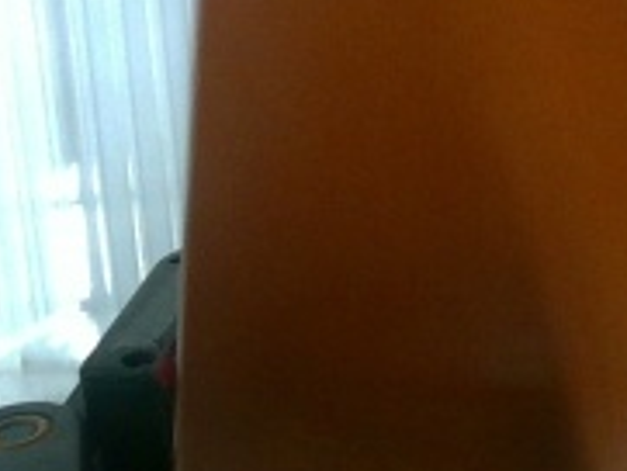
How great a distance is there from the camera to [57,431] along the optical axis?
2.84 inches

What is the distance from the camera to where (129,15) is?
205 mm

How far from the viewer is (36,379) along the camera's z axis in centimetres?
21.7

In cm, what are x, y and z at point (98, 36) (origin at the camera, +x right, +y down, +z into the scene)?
(-5.7, -5.3, 20.6)

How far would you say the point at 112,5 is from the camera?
0.205m

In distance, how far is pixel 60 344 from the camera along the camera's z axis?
8.47 inches

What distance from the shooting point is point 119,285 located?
212mm

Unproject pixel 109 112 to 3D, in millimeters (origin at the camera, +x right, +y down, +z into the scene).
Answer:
(-54, -33, 208)

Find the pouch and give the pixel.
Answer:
(458, 254)

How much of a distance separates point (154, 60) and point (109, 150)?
2.7 cm

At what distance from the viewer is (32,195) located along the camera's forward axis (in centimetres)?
21.2

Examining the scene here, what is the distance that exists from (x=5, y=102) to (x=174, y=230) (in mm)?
57

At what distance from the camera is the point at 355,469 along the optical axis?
7.0 centimetres

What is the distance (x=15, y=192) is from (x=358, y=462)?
0.170m
